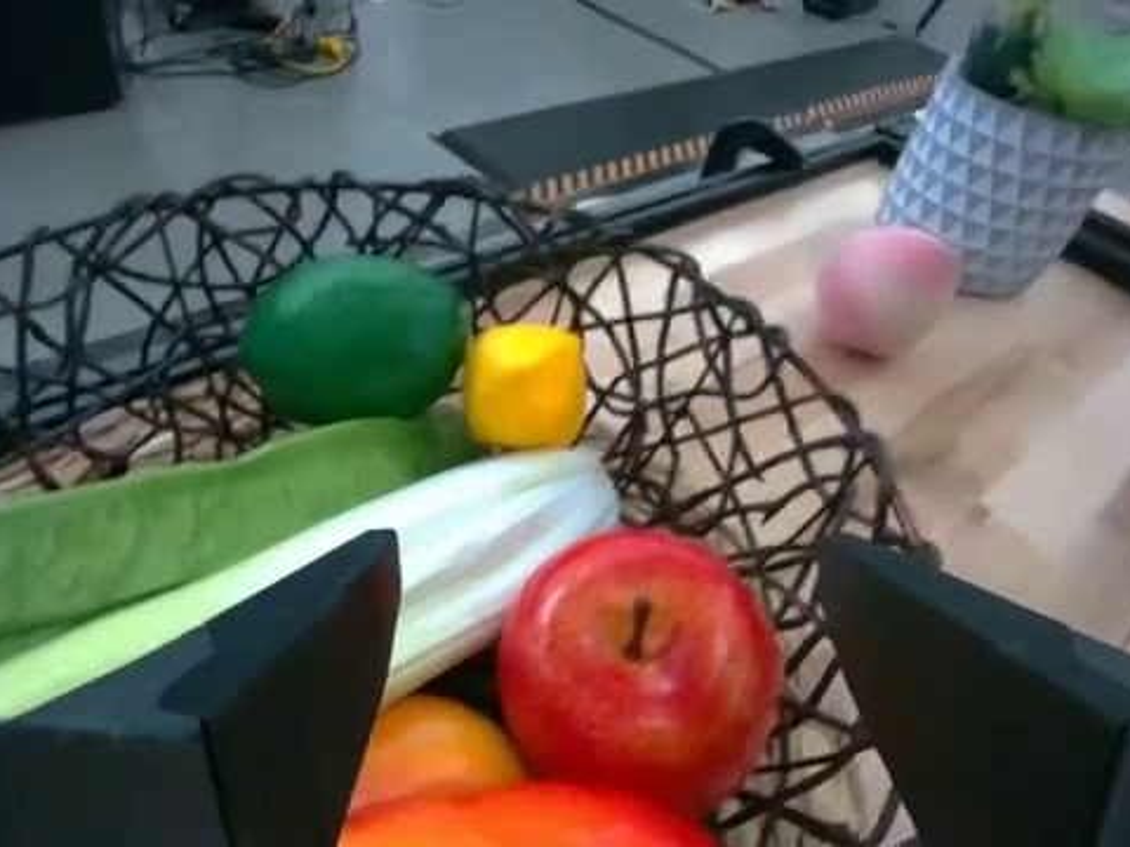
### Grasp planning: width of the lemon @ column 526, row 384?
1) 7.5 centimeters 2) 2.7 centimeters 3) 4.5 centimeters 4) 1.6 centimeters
3)

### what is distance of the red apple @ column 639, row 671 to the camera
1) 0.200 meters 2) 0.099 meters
1)

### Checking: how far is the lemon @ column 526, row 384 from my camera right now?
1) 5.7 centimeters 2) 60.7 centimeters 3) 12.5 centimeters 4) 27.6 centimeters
4)

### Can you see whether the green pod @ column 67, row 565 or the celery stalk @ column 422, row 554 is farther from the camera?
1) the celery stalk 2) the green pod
1)

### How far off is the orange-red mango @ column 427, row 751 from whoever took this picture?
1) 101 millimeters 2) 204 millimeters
2)

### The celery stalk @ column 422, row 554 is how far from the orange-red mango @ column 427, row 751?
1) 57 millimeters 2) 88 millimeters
1)

